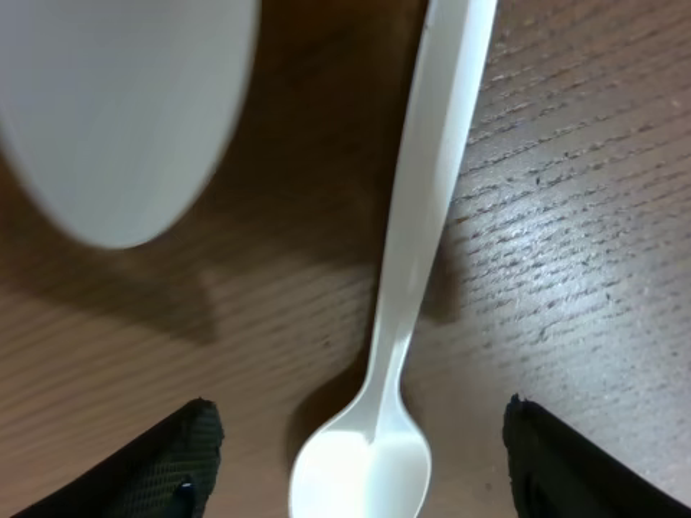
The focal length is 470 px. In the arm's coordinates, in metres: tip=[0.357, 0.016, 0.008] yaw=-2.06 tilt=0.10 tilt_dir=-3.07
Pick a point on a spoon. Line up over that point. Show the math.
Spoon: pixel (362, 466)
Spot straight below the gripper: (349, 360)
Gap right in the image ≈ 0.003 m
Gap up in the image ≈ -0.028 m
Image right, in the arm's axes = (cos(yaw), sin(yaw)) = (cos(-2.06), sin(-2.06)) = (-0.470, -0.883)
Image up, in the arm's axes = (-sin(yaw), cos(yaw)) = (0.883, -0.470)
Move = gap right × image right + gap up × image up = 0.003 × (-0.470, -0.883) + (-0.028) × (0.883, -0.470) = (-0.026, 0.011) m
New position = tip + move = (0.357, 0.016) + (-0.026, 0.011) = (0.331, 0.027) m
Distance to move = √((-0.026)² + 0.011²) = 0.028 m
Lined up before moving (within 0.02 m)? 0.028 ≥ 0.02, so no
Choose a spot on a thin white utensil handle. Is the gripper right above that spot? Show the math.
Thin white utensil handle: pixel (458, 20)
Spot straight below the gripper: (349, 360)
Gap right in the image ≈ 0.016 m
Gap up in the image ≈ 0.073 m
Image right, in the arm's axes = (cos(yaw), sin(yaw)) = (cos(-2.06), sin(-2.06)) = (-0.470, -0.883)
Image up, in the arm's axes = (-sin(yaw), cos(yaw)) = (0.883, -0.470)
Move = gap right × image right + gap up × image up = 0.016 × (-0.470, -0.883) + 0.073 × (0.883, -0.470) = (0.057, -0.048) m
New position = tip + move = (0.357, 0.016) + (0.057, -0.048) = (0.414, -0.032) m
Distance to move = √(0.057² + (-0.048)²) = 0.075 m
Lined up (within 0.02 m)? 0.075 ≥ 0.02, so no
